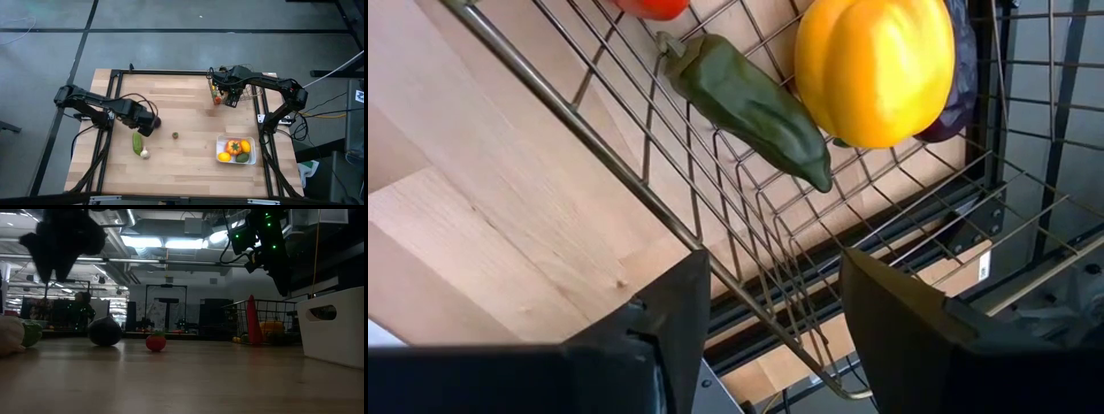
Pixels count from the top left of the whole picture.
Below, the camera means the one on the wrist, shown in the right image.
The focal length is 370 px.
**What is the two-direction offset between the gripper axis and the yellow pepper @ (873, 69)?**
55mm right / 55mm up

**the green pepper @ (747, 104) relative to the jaws, all three axes please**
3mm left / 39mm up / 99mm forward

**Please tell me the depth of the yellow pepper @ (873, 69) as seen from the camera.**
about 175mm

